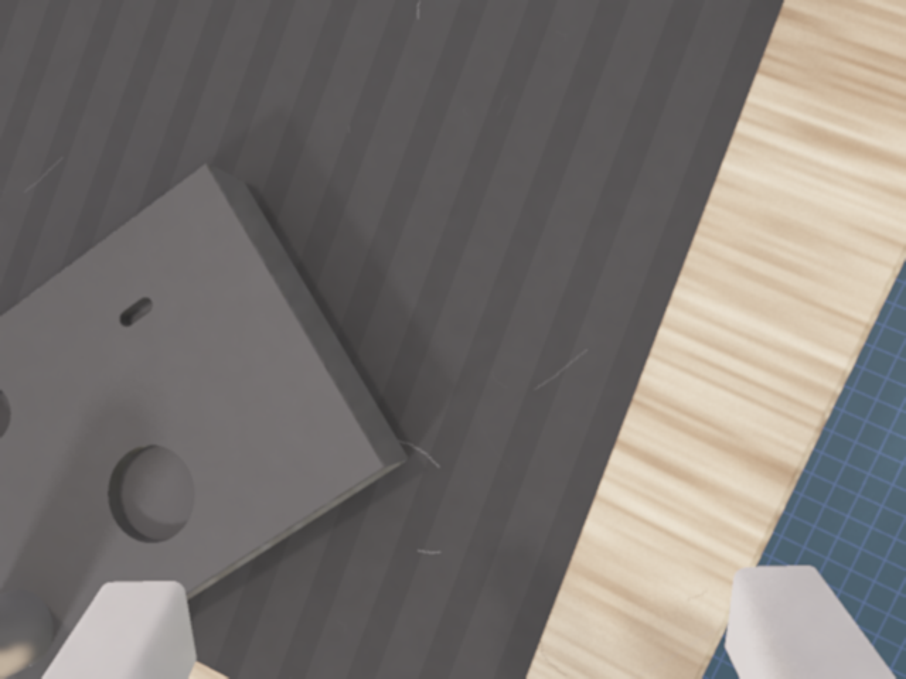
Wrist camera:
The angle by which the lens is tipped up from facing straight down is 13°.
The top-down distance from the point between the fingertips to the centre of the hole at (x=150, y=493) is 10.5 centimeters.
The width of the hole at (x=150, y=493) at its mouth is 2.7 centimeters.
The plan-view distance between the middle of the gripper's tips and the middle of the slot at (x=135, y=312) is 12.2 centimeters.
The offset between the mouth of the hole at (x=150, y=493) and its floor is 0.5 centimeters.
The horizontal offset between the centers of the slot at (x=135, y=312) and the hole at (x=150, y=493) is 5.1 centimeters.
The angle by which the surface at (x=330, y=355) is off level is 90°.
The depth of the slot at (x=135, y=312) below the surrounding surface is 0.4 centimeters.
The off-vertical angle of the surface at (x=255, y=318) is 90°.
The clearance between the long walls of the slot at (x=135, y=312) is 0.5 centimeters.
